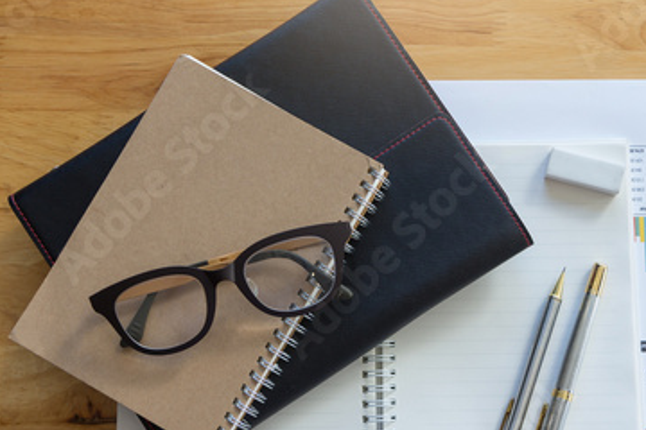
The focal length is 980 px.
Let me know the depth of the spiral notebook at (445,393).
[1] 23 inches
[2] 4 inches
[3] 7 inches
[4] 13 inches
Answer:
[1]
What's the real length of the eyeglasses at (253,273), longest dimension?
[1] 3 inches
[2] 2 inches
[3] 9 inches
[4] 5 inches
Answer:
[4]
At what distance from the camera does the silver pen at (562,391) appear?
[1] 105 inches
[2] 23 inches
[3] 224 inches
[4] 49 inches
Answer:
[2]
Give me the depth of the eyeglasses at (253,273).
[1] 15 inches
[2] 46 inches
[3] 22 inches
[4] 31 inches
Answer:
[3]
